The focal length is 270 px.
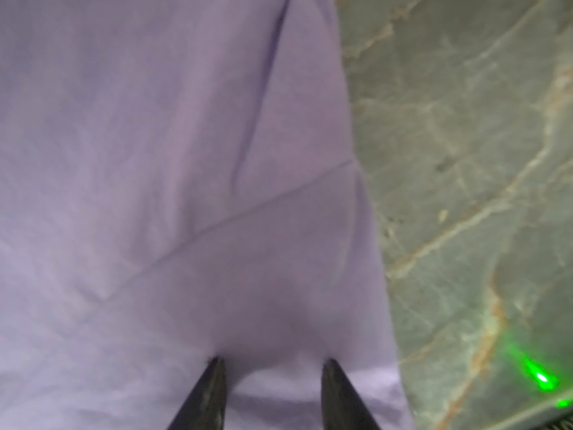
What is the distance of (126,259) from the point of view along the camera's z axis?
0.265 feet

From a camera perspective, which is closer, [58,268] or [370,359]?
[58,268]

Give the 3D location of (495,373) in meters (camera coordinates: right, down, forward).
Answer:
(0.082, 0.059, 0.111)

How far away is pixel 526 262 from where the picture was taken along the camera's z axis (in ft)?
0.32

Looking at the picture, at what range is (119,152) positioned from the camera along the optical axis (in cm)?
7.2

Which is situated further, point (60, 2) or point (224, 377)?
point (224, 377)

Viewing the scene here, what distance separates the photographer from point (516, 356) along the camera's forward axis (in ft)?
0.36

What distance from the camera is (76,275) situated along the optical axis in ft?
0.26

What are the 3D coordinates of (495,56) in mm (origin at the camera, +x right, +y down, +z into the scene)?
(56, -40, 76)

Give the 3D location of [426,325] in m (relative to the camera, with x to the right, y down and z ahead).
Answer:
(0.050, 0.037, 0.101)

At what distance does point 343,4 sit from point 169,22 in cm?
4.3

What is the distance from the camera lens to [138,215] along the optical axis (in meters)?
0.08

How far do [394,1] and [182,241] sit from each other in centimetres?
8.3

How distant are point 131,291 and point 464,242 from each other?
10.8cm

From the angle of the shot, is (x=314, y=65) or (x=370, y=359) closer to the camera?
(x=314, y=65)

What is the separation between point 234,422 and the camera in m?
0.10

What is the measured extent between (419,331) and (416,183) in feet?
0.17

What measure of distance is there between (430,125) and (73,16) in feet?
0.31

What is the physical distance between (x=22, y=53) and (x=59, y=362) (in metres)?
0.09

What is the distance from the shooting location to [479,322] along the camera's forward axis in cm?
10.3

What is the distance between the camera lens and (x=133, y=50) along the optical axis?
6.6cm
